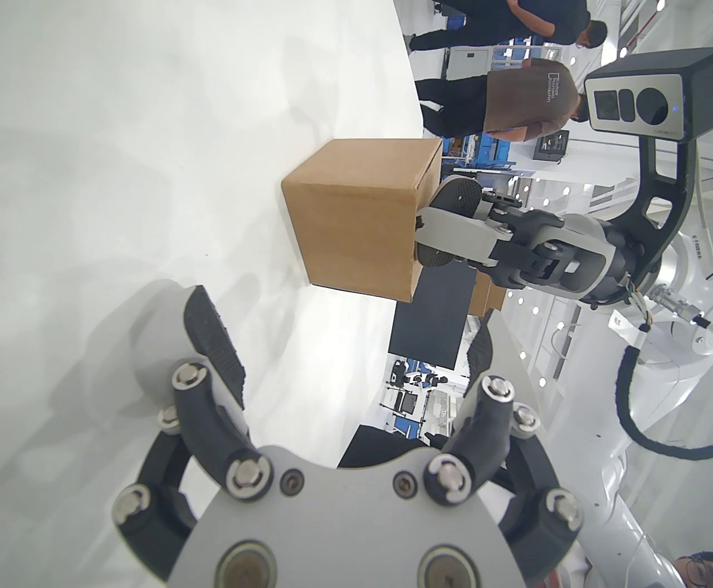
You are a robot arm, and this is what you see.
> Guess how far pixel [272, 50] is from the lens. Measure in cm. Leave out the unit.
12.9
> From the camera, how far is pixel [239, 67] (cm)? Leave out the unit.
11.4
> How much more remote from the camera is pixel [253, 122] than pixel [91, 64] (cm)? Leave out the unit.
6.2
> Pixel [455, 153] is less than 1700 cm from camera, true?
yes
